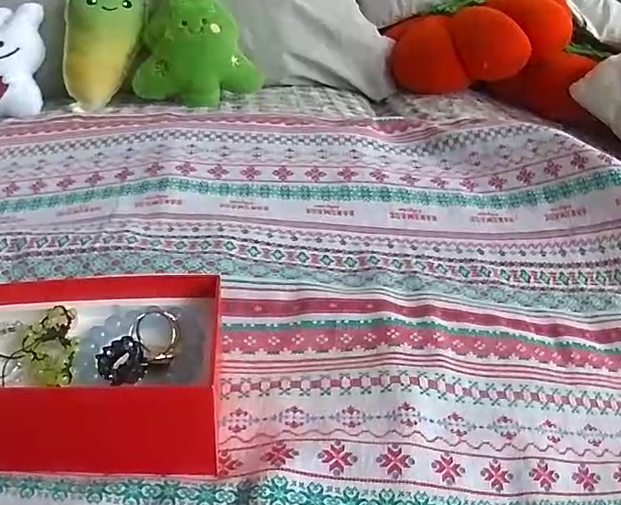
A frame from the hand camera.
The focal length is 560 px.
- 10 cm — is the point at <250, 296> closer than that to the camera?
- No.
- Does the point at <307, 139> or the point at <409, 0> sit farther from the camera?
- The point at <409, 0>, by depth.
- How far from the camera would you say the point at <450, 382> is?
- Approximately 30.8 cm.
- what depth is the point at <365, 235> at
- It's roughly 45.6 cm from the lens.
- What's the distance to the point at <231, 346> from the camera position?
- Its depth is about 33.3 cm.
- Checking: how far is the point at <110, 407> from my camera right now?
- The camera is 22.2 cm from the point at <110, 407>.
